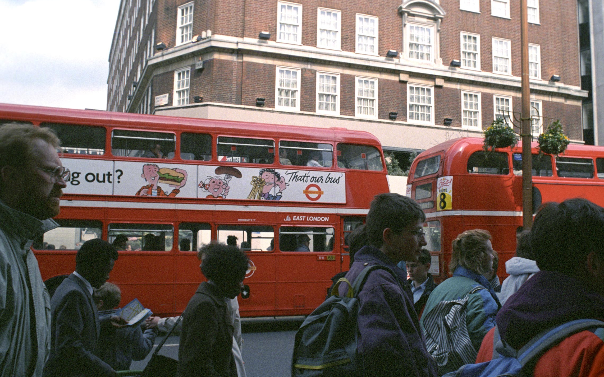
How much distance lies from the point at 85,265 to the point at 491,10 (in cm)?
2711

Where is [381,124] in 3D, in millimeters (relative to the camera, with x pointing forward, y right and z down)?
(22427, 3575, -2895)

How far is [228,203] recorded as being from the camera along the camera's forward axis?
10.8 metres

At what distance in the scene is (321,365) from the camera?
80.7 inches

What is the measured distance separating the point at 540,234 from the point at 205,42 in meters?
20.5

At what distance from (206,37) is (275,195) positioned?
12.1 meters

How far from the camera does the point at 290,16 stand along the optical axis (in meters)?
21.9

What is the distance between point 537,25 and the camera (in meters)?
26.6

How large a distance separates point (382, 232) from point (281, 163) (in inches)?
348

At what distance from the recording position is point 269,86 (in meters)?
21.1

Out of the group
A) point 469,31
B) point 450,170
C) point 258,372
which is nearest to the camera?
point 258,372

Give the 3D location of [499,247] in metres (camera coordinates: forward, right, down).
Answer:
(12.96, 5.12, 1.54)

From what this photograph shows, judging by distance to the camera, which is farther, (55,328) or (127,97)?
(127,97)

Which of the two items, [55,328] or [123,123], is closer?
[55,328]

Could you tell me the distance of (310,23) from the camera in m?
22.1

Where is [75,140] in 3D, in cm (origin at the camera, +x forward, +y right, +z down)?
(1009, -467, -98)

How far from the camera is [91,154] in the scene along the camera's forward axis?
397 inches

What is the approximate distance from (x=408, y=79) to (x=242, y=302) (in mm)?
15892

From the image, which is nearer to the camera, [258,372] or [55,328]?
[55,328]

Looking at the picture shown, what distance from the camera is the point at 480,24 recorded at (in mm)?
25484

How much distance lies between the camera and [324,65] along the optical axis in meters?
21.9

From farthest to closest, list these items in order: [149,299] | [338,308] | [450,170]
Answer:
[450,170] → [149,299] → [338,308]

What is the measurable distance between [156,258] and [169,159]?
2138 mm
